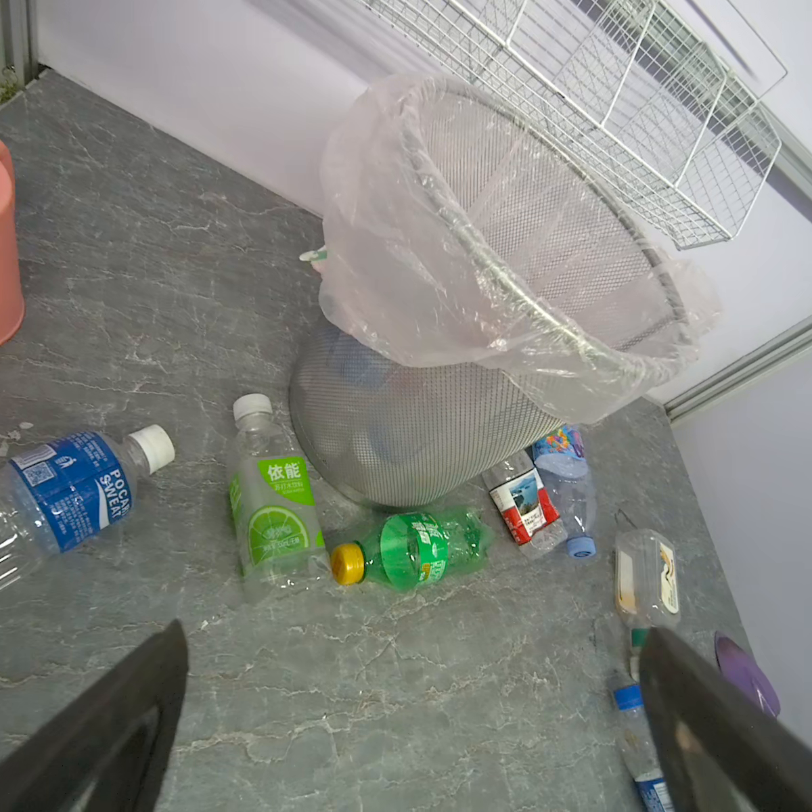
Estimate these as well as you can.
(1) Should a rope on the lime-label bottle at pixel x=273, y=503 be pulled leftwards to centre it in the frame?
Solution: No
(2) Would shifting the lime-label bottle at pixel x=273, y=503 a little to the right in the picture bring it closer to the green bottle at pixel x=417, y=548 there?
Solution: Yes
